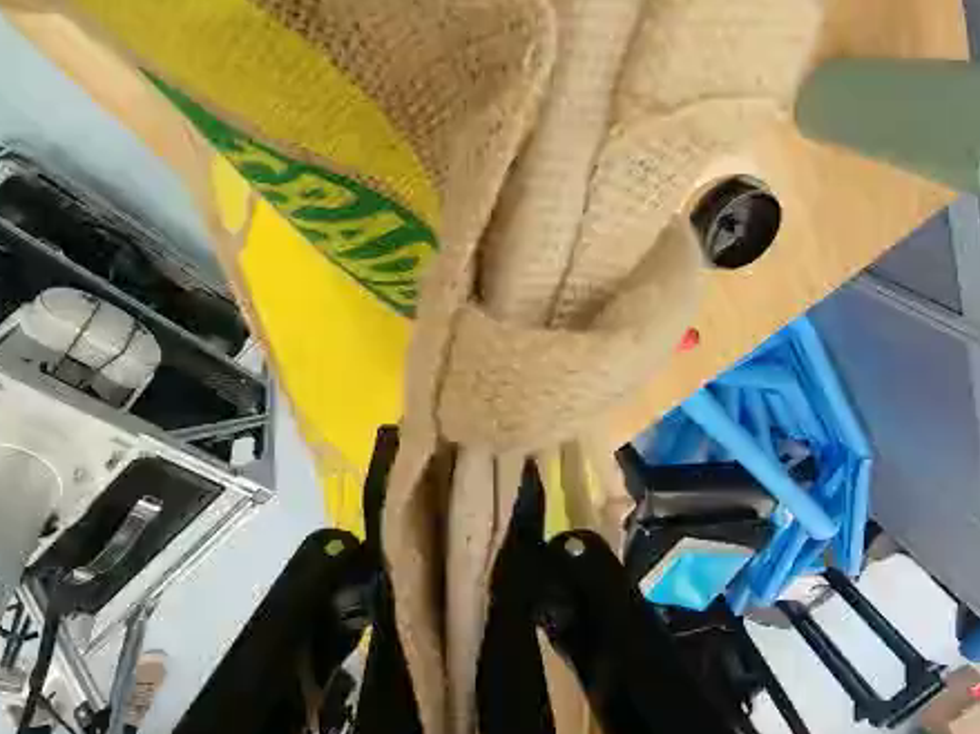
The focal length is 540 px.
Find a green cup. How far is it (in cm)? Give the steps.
Pixel: (934, 121)
Opposite edges: (936, 182), (944, 62)
Apparent span = √((944 - 936)² + (182 - 62)²) = 120 px
Actual span ≈ 8.2 cm
Depth = focal length · actual span / apparent span = 540 · 8.2 / 120 = 36.9 cm
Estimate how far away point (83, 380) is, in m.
0.697
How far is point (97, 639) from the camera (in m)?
0.777
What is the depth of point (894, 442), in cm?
140.9
